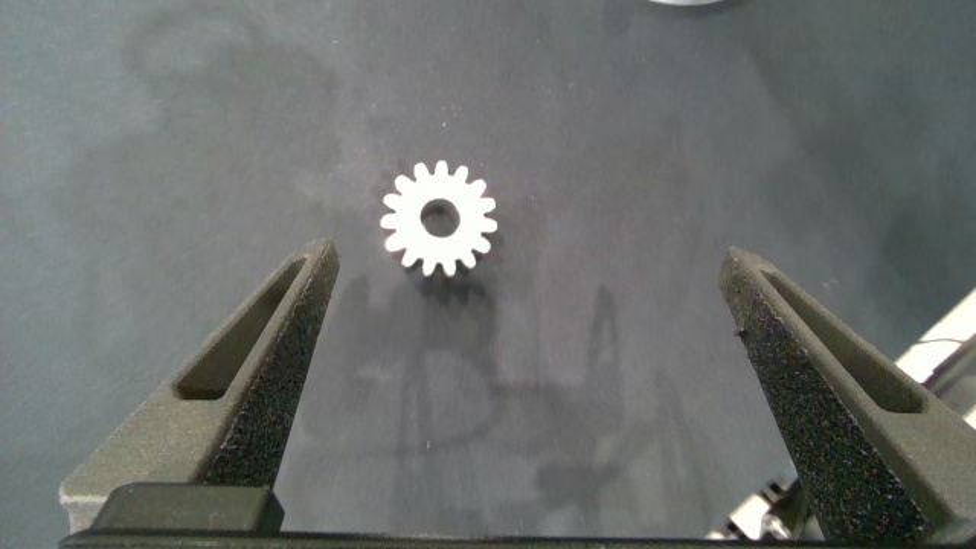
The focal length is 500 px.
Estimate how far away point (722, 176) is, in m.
0.232
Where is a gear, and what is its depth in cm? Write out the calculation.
Location: (438, 188)
Endpoints: (385, 215), (494, 221)
Span in pixels = sqrt((494 - 385)**2 + (221 - 215)**2) = 109 px
Real span ~ 4.0 cm
Depth = focal length * real span / span in pixels = 500 * 4.0 / 109 = 18.3 cm
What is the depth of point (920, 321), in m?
0.249
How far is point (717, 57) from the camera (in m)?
0.233
